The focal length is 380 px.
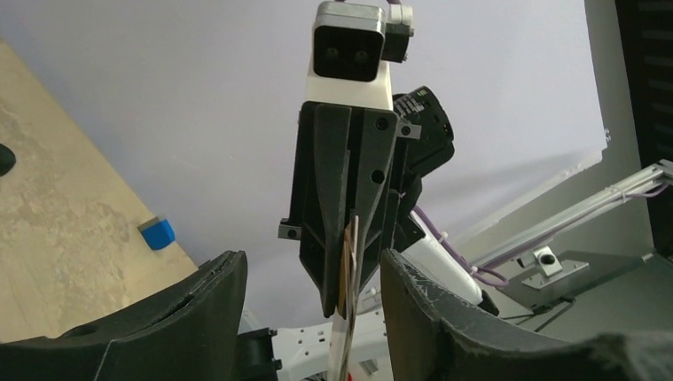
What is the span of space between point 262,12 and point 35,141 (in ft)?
1.260

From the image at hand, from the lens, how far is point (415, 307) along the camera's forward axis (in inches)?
3.54

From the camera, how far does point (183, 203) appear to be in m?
0.727

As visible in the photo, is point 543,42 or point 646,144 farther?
point 646,144

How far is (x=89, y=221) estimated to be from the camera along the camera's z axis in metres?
0.536

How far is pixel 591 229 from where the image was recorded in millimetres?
2902

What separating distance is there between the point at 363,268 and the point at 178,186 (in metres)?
0.573

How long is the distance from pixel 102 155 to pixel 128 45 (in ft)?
0.618

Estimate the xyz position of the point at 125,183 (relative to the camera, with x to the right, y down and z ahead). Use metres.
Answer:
(-0.371, -0.012, 0.661)

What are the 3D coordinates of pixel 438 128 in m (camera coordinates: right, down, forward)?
(0.087, -0.052, 0.325)

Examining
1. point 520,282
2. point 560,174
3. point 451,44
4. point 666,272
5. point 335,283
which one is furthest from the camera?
point 666,272

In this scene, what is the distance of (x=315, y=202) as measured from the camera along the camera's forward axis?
0.243 m

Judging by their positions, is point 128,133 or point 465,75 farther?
point 465,75

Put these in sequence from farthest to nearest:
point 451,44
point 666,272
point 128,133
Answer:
point 666,272
point 451,44
point 128,133

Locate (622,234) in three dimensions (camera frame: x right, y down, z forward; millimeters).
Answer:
(2246, 345, 2980)

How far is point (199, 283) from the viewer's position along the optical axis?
0.101 metres

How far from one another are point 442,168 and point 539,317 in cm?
34.6

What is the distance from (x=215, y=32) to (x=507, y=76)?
1.880ft

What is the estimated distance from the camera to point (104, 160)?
0.636 metres

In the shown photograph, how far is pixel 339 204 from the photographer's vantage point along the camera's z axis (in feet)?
0.687

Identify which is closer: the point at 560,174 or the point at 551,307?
the point at 551,307

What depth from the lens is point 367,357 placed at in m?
0.516

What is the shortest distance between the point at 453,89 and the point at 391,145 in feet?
1.982
